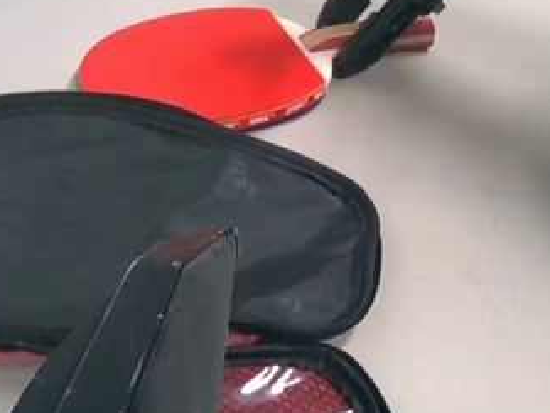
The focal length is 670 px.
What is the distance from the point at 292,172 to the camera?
361mm

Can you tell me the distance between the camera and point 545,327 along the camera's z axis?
11.51 inches

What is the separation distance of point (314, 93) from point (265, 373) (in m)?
0.21

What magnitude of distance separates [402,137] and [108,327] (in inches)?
13.88

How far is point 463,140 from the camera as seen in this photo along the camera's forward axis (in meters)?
0.40

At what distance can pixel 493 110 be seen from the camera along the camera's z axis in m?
0.42

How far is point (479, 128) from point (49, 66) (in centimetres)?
30.6

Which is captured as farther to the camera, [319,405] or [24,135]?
[24,135]

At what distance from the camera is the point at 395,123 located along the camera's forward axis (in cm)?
41.7

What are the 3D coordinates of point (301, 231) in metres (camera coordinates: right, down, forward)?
(0.015, 0.013, 0.331)

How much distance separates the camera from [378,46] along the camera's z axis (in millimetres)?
448

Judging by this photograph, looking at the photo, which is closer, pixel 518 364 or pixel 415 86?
pixel 518 364

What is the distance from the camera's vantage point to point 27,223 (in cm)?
34.5

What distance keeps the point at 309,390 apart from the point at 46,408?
21.3 centimetres

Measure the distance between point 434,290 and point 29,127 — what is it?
0.26 m

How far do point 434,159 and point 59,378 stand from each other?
0.34 meters

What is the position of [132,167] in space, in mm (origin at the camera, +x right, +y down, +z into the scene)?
(-76, -21, 373)

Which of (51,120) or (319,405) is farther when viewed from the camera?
(51,120)

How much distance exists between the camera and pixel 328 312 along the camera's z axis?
0.29 metres

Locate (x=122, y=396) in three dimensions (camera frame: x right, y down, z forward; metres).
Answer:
(-0.014, 0.018, 0.064)

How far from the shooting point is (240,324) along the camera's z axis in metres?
0.28
